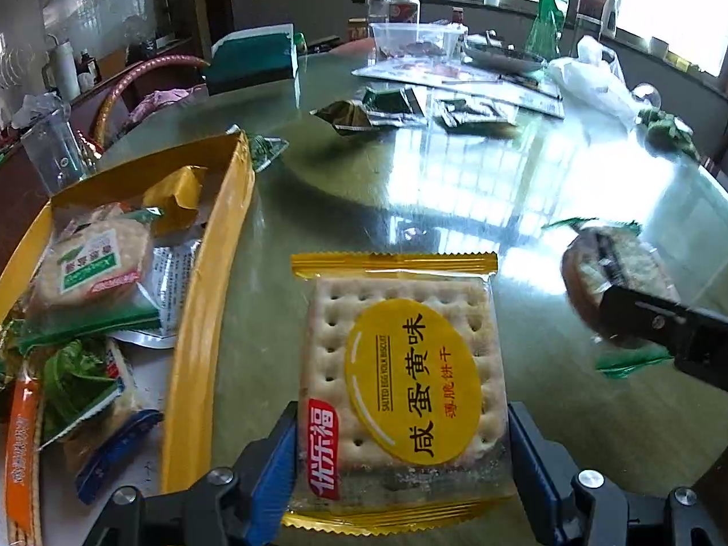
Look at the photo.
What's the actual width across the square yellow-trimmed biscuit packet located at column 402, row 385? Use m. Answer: 0.06 metres
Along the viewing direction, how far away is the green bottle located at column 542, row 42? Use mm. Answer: 599 millimetres
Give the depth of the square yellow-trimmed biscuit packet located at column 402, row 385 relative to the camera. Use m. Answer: 0.10 metres
